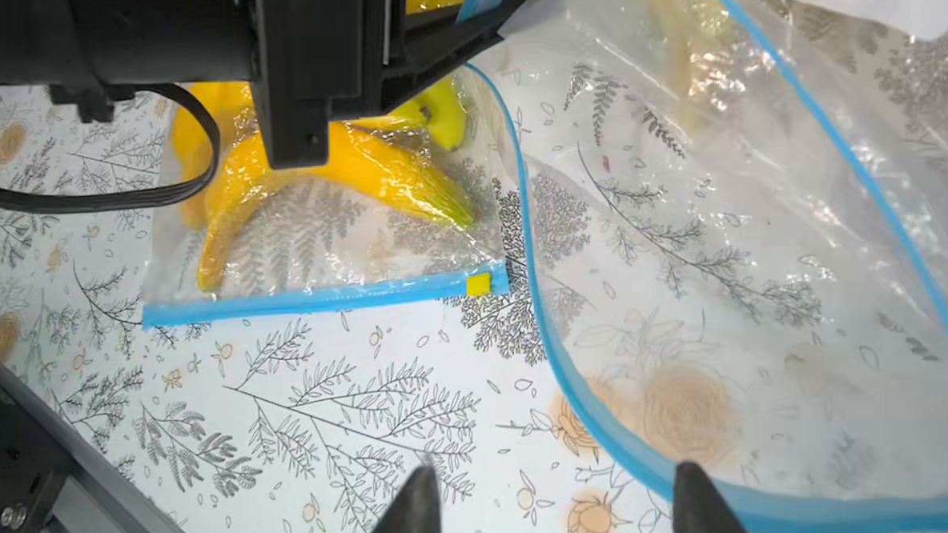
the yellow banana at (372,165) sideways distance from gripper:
left 9.4 cm
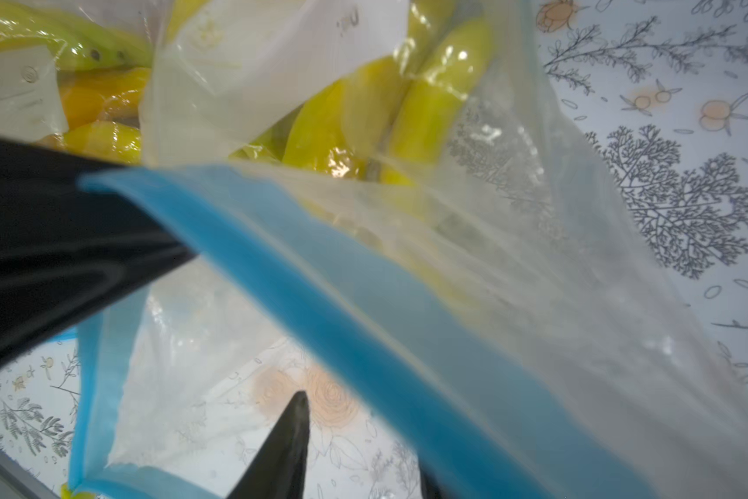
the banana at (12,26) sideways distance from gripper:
left 21.7 cm
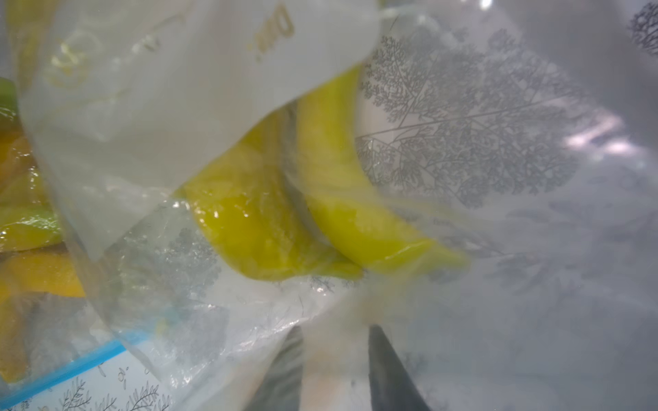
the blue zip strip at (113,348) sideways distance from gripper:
left 17.8 cm
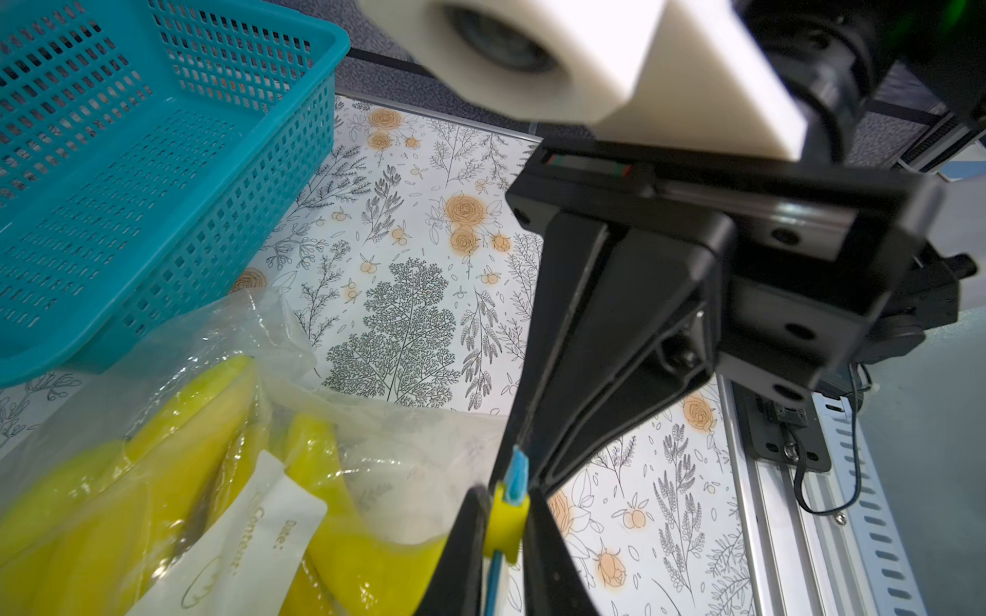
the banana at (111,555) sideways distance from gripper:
left 17.0 cm
